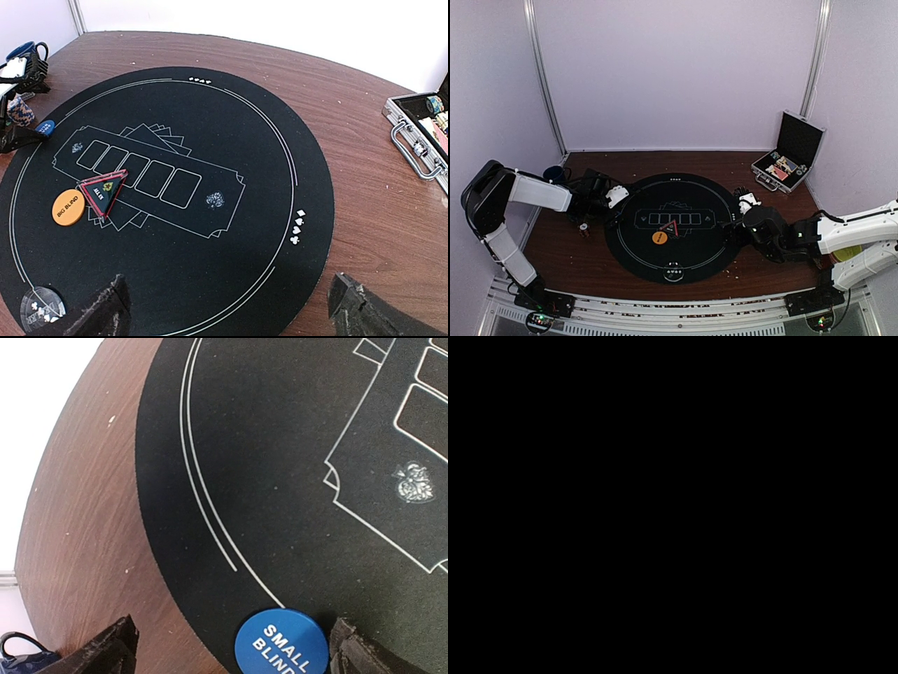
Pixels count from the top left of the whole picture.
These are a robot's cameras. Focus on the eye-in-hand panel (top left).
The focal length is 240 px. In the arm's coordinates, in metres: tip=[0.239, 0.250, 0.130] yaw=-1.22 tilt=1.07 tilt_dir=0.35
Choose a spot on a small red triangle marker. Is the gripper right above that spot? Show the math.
Small red triangle marker: at (102, 191)
Where the gripper would land: (232, 309)
Gap right in the image ≈ -0.151 m
Gap up in the image ≈ 0.120 m
Image right, in the arm's axes = (cos(yaw), sin(yaw)) = (cos(-1.22), sin(-1.22)) = (0.344, -0.939)
Image up, in the arm's axes = (-sin(yaw), cos(yaw)) = (0.939, 0.344)
Move = gap right · image right + gap up · image up = -0.151 · (0.344, -0.939) + 0.120 · (0.939, 0.344) = (0.061, 0.183) m
Target = tip + move = (0.239, 0.250) + (0.061, 0.183) = (0.300, 0.433) m
Length of the move = √(0.061² + 0.183²) = 0.193 m
Lined up (within 0.02 m)? 0.193 ≥ 0.02, so no
